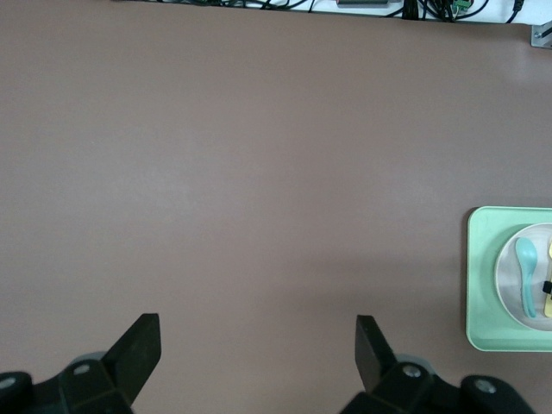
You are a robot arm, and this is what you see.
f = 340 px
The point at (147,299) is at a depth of 0.585 metres.
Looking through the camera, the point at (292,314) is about 0.597 metres away.
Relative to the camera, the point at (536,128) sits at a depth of 0.638 metres.
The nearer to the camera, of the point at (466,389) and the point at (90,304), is the point at (466,389).
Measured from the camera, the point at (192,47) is 0.608 metres away.
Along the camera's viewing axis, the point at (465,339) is 0.613 metres out.
